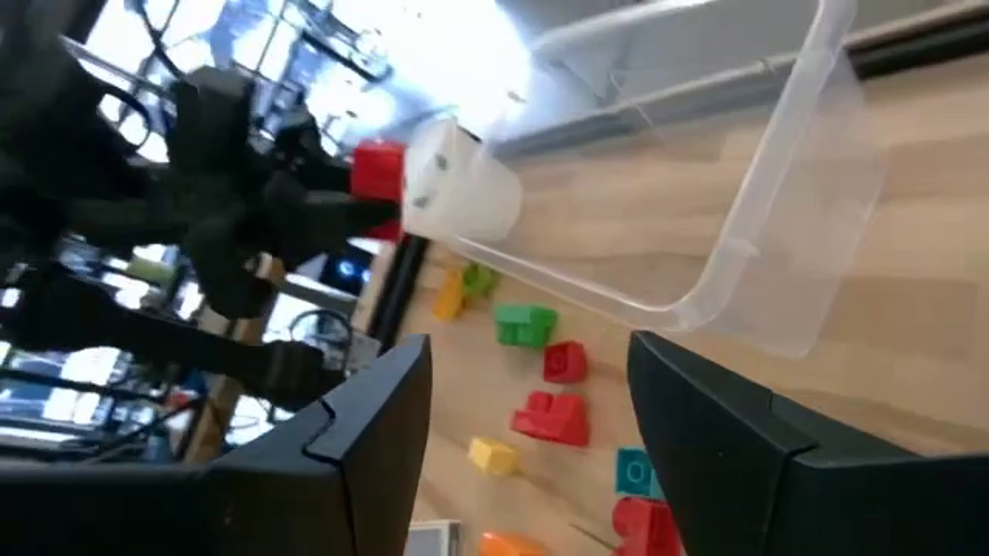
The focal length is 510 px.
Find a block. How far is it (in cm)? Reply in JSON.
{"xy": [492, 454], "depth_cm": 46.2}
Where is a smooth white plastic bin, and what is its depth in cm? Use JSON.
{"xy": [665, 190], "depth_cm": 44.3}
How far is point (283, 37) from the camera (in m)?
4.306
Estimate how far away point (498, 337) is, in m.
0.514
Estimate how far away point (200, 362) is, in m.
0.588
